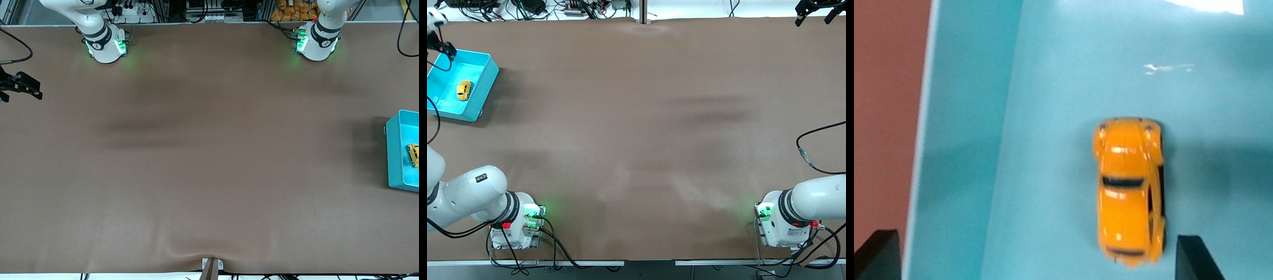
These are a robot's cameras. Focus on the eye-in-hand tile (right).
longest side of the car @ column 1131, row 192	101 mm
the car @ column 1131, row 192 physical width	45 mm
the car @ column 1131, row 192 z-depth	304 mm
